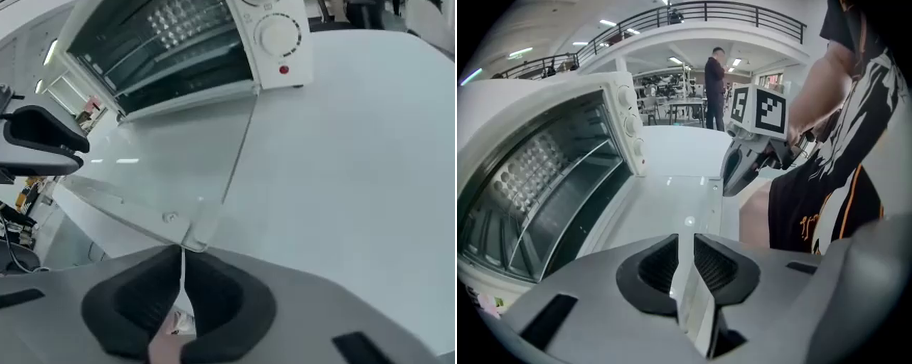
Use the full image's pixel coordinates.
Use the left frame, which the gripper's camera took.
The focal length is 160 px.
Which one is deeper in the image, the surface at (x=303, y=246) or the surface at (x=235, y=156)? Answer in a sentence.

The surface at (x=235, y=156) lies farther out.

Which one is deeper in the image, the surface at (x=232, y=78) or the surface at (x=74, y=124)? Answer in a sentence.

The surface at (x=232, y=78) lies farther out.

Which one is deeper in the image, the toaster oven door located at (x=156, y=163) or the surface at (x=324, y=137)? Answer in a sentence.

The toaster oven door located at (x=156, y=163) lies farther out.

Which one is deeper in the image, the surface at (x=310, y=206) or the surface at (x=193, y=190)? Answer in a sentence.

The surface at (x=193, y=190) lies farther out.

